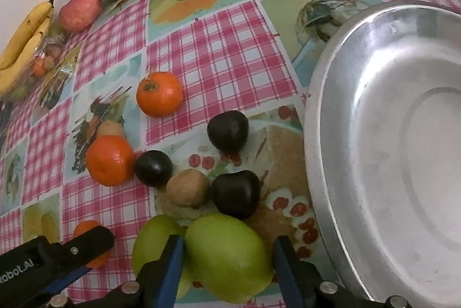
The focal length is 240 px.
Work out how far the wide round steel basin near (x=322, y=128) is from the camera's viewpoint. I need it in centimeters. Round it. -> The depth is 11 centimeters.
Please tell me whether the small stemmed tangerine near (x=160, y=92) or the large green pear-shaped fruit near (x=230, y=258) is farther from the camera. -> My answer is the small stemmed tangerine.
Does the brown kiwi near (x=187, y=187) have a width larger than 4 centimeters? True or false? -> False
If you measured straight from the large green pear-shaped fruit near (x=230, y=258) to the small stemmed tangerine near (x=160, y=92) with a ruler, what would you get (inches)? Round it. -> I'd say 5 inches.
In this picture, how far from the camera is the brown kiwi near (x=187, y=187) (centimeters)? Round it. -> Maybe 14 centimeters.
